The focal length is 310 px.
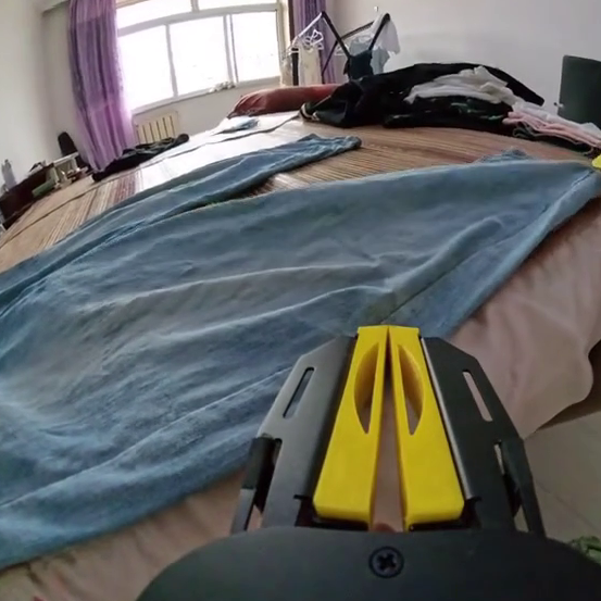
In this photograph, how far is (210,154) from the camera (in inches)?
34.62

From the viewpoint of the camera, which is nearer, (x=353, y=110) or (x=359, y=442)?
(x=359, y=442)

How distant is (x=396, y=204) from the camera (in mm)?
337

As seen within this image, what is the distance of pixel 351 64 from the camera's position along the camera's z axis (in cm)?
259.0

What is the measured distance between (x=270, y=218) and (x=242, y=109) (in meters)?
1.710

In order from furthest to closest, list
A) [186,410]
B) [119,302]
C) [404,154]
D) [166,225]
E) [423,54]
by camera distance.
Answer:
[423,54] > [404,154] > [166,225] > [119,302] > [186,410]

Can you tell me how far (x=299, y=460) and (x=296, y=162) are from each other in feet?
1.951

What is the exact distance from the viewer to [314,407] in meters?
0.087

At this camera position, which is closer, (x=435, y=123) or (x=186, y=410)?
(x=186, y=410)

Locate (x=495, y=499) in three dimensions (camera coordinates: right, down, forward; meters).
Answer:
(0.041, 0.045, 0.049)

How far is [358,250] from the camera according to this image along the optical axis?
0.946 feet

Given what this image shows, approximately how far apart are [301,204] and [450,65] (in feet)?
3.147

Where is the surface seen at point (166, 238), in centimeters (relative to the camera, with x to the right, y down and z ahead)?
(-15.9, -7.3, 35.3)

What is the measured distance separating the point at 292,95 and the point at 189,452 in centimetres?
180.7

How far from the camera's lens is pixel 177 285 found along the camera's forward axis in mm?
279

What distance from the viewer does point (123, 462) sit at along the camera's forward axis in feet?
0.508

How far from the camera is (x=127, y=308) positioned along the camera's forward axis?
26.4 cm

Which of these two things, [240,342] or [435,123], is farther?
[435,123]

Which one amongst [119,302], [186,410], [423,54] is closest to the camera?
[186,410]

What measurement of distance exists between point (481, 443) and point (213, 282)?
242 mm

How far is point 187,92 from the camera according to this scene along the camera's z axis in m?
3.723

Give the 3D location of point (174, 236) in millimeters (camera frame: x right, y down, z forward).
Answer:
(-150, -75, 354)

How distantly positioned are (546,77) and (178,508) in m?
3.389
